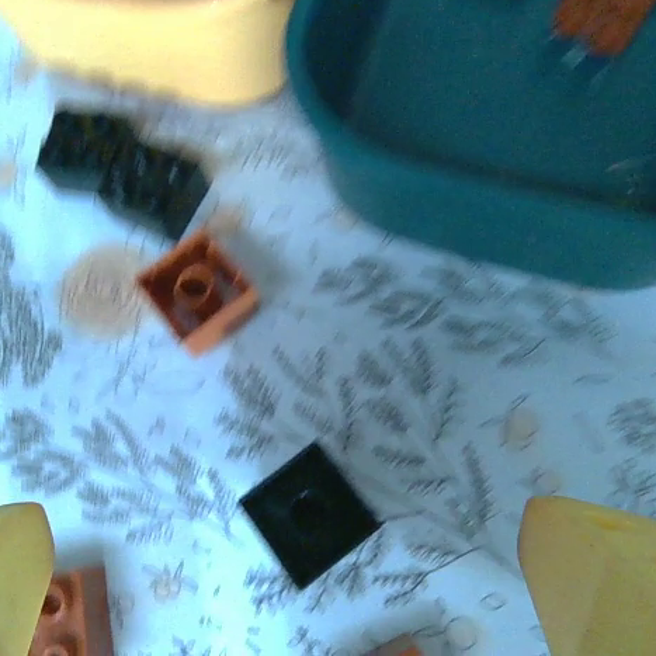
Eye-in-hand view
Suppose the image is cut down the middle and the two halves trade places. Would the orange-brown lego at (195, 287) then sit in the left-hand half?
no

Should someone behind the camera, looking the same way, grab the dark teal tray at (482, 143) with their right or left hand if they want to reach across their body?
left

